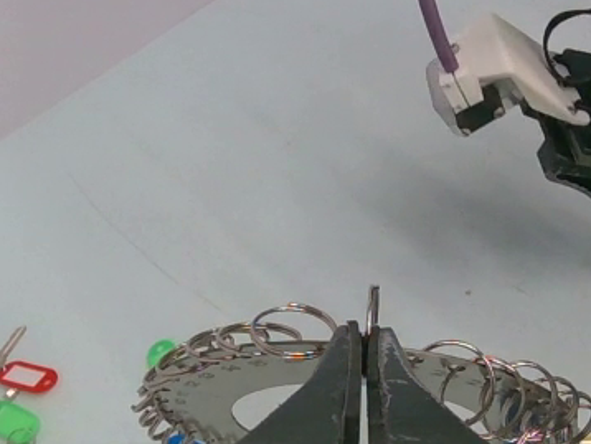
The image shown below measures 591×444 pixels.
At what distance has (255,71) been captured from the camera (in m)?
0.652

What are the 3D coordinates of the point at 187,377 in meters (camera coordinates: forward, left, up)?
(0.199, 0.033, -0.048)

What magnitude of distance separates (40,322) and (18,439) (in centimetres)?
9.8

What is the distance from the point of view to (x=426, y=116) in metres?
0.561

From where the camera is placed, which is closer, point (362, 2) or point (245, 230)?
point (245, 230)

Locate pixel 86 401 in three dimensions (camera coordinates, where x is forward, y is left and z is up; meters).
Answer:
(0.475, 0.149, -0.130)

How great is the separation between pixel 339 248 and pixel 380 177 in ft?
0.248

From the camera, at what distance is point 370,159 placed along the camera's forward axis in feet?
1.798

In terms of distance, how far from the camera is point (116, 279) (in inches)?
21.12

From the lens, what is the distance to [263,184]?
560 mm

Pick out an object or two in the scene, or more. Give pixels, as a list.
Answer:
- keyring [235,372]

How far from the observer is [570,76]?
325 mm

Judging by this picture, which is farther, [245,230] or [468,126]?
[245,230]

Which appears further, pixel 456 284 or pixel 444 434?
pixel 456 284

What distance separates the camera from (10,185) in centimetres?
63.6

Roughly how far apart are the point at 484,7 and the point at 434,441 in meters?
0.617

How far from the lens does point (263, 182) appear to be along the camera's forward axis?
22.11 inches
